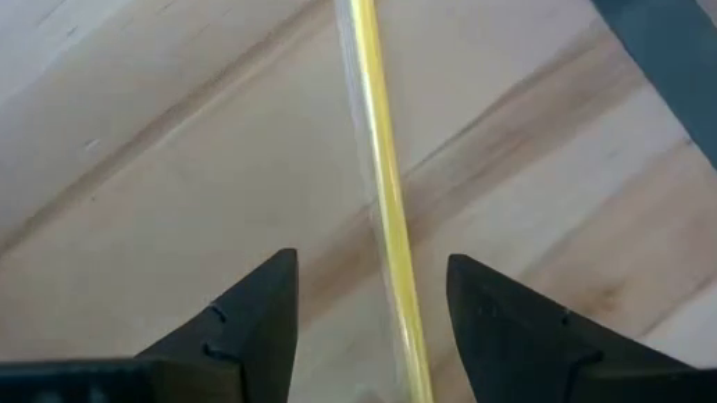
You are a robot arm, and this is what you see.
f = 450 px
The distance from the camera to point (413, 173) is 13 cm.
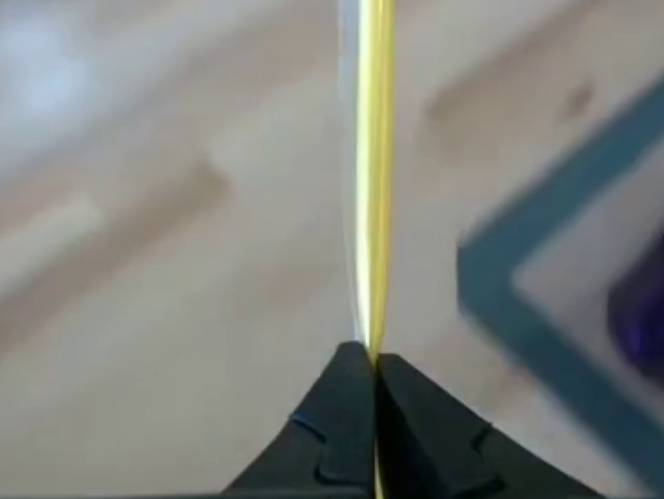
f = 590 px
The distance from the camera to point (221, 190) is 26 cm.
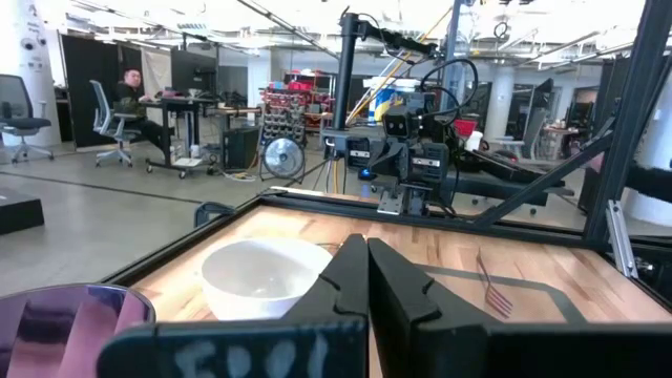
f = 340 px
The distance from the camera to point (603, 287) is 40 cm.
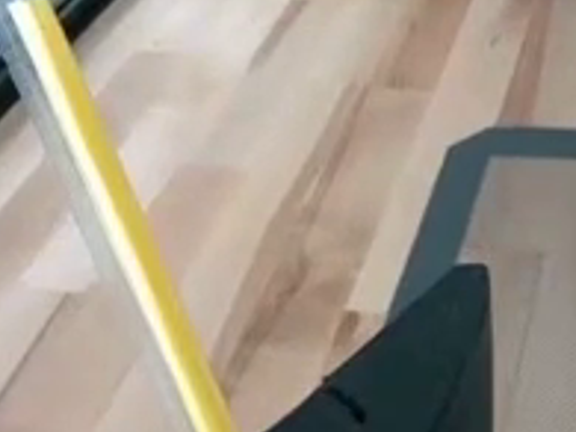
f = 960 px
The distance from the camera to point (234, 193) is 54 cm.
